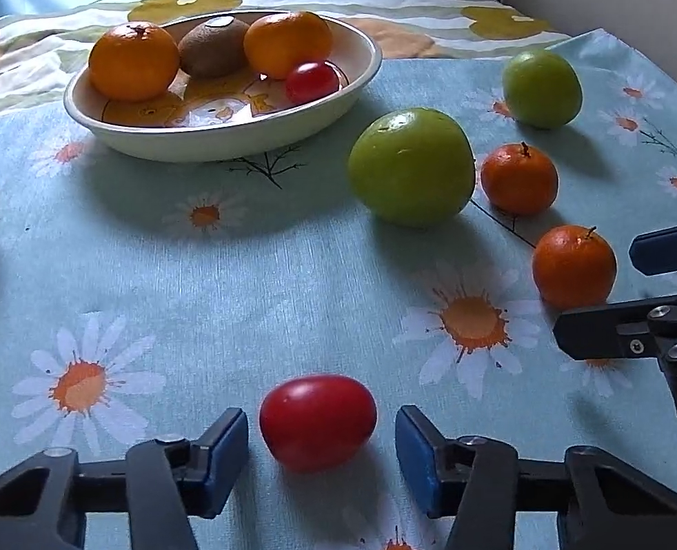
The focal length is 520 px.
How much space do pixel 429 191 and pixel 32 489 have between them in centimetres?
17.8

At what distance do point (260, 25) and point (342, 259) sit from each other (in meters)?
0.183

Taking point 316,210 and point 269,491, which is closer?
point 269,491

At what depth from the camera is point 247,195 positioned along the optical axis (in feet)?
0.823

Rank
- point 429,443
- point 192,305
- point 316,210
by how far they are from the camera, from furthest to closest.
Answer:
point 316,210
point 192,305
point 429,443

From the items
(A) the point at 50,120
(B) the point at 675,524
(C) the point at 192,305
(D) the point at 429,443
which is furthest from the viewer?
(A) the point at 50,120

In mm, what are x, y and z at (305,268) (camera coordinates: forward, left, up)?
(217, 14, 3)

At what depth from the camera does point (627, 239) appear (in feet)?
0.776

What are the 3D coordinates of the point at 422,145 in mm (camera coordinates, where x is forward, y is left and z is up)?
(208, -35, 54)

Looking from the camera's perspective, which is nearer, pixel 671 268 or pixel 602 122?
pixel 671 268

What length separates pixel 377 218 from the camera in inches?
9.45

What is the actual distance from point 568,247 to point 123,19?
1.111m

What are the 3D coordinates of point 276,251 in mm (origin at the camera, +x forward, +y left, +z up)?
(224, 27, 10)

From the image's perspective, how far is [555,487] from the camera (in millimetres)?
89

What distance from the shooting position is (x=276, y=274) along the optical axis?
0.704 ft

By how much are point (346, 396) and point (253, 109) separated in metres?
0.219

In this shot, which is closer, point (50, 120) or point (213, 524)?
point (213, 524)

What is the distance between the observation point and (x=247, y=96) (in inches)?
12.43

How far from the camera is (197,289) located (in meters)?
0.208

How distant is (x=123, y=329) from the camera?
0.635 feet

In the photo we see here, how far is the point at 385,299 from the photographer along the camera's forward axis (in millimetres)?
206

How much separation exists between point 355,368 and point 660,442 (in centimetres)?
12.1

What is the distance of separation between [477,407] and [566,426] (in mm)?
34
